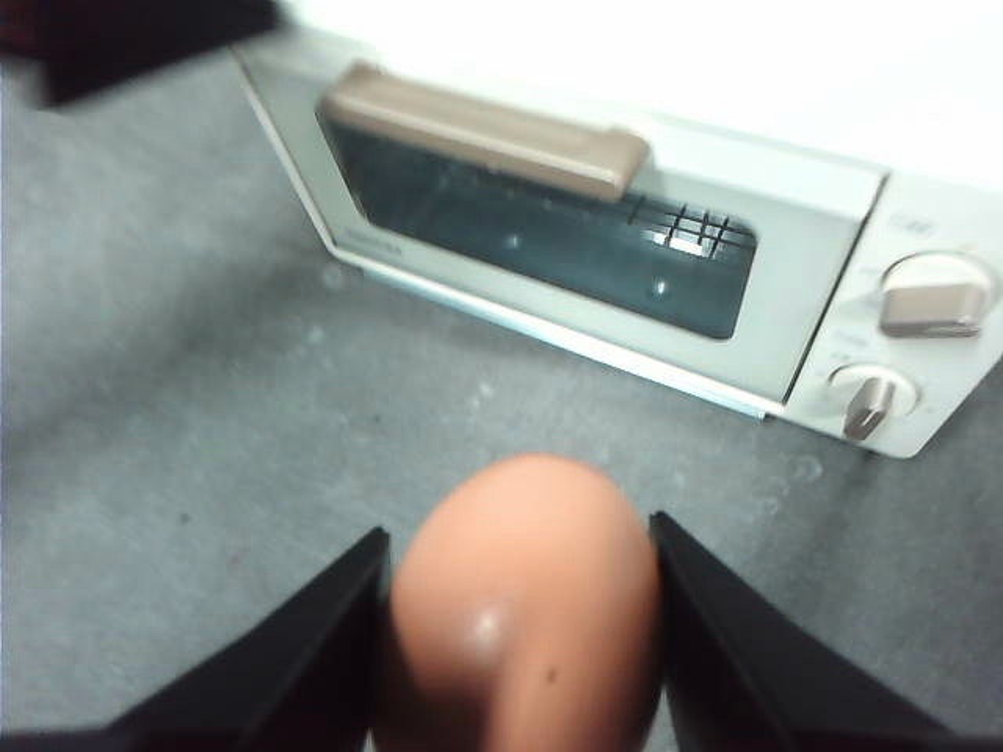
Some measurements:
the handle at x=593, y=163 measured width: 2.4 cm.
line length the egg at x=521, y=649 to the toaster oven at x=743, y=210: 22.7 cm.
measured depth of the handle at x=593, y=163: 25.5 cm.
